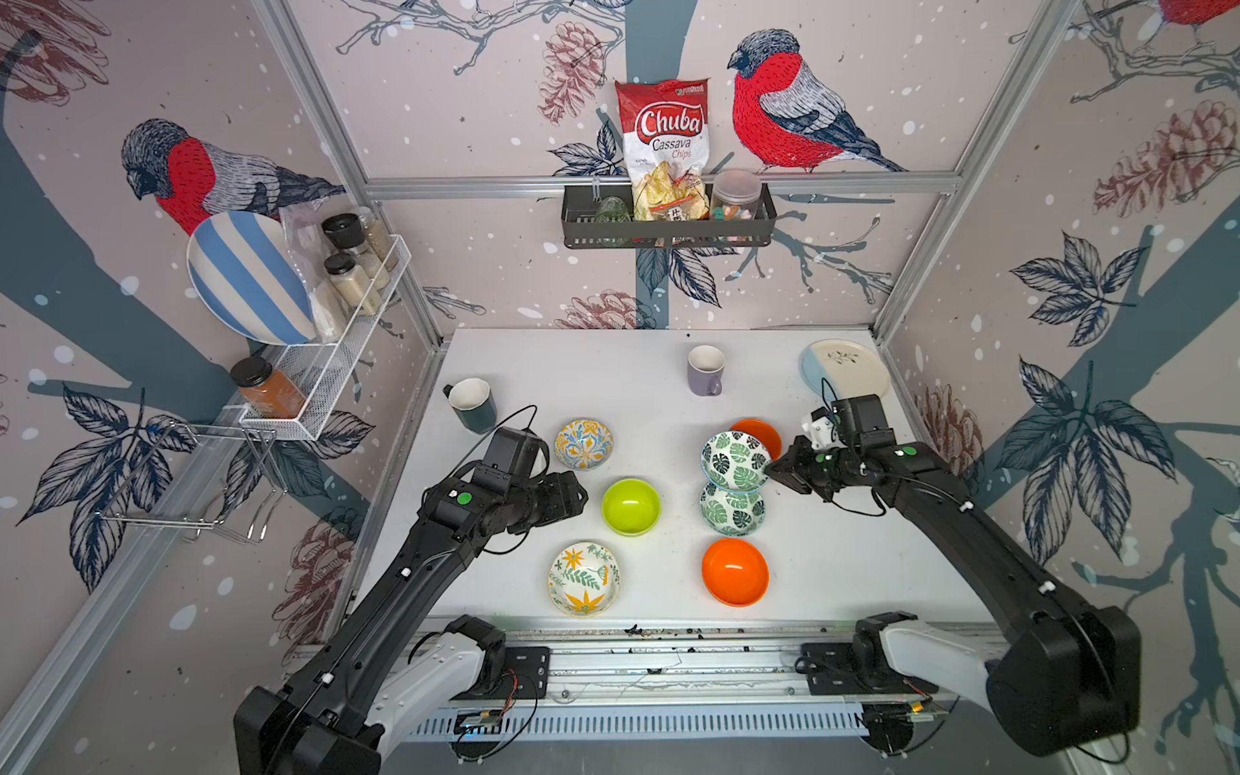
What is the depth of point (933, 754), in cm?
68.3
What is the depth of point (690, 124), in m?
0.830
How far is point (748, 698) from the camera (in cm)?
73.0
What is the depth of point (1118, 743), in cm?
68.5
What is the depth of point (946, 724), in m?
0.697
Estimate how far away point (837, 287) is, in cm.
121.9
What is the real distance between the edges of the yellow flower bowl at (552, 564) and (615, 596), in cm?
12.1
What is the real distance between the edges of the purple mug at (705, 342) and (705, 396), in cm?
12.4
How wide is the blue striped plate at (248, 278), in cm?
13.4
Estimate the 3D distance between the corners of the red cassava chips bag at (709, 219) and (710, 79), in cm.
23.8
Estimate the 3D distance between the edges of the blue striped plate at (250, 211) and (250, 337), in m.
0.193
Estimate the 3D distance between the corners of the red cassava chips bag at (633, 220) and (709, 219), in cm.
15.0
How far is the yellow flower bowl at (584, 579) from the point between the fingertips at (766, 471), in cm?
37.1
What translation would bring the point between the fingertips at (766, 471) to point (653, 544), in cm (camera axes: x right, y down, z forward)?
-19.3, 15.0, 6.8
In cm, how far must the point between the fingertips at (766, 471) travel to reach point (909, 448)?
26.3
